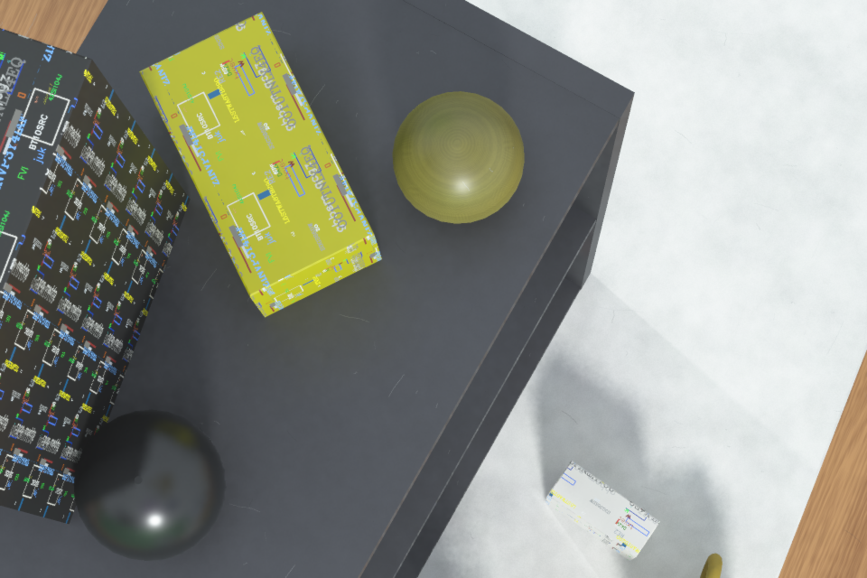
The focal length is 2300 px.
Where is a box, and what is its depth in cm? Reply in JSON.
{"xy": [262, 164], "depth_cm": 111.3}
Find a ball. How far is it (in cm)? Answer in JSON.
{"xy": [458, 157], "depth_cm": 111.8}
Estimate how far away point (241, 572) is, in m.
1.16
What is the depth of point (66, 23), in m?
2.71
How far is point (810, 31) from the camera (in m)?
1.79
